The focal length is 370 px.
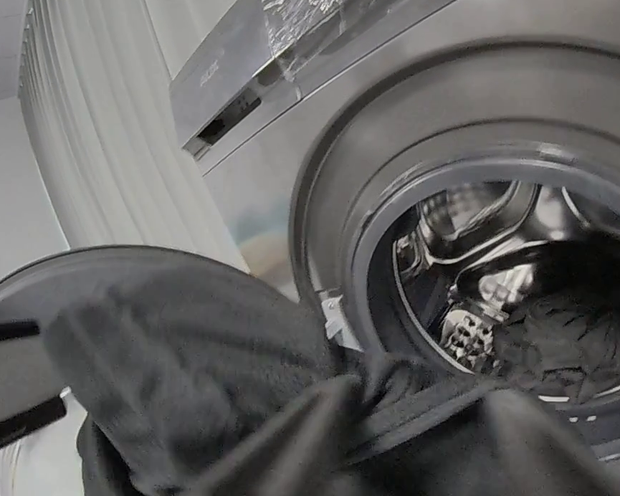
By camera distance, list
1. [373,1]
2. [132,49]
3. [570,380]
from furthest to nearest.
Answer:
[132,49]
[570,380]
[373,1]

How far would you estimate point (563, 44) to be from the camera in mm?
155

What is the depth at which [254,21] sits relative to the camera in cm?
29.9

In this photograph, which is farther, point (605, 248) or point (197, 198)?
point (197, 198)

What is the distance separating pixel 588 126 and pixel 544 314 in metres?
0.35

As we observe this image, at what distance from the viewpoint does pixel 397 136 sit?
0.873ft

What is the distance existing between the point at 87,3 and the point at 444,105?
6.459ft

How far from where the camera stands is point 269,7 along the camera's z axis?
0.28m

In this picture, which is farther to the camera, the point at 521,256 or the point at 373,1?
the point at 521,256

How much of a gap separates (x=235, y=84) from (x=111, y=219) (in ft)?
6.78

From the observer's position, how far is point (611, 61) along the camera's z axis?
0.466ft

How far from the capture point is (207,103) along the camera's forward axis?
1.255 ft

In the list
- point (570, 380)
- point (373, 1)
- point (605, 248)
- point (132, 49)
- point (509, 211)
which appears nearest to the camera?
point (373, 1)

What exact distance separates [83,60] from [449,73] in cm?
207.3

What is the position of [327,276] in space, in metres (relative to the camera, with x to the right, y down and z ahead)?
(0.019, 0.030, 0.400)

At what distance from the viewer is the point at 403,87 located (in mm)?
240

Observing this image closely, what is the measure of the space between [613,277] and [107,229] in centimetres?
248.4

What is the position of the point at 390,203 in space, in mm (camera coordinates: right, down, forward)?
(64, -36, 291)

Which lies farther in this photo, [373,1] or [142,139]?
[142,139]

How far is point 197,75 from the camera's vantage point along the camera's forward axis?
0.39m

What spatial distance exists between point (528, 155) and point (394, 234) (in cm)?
15.5

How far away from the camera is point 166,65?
114.0cm

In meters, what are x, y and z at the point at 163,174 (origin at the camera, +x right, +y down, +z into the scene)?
(-0.579, -0.269, 1.428)
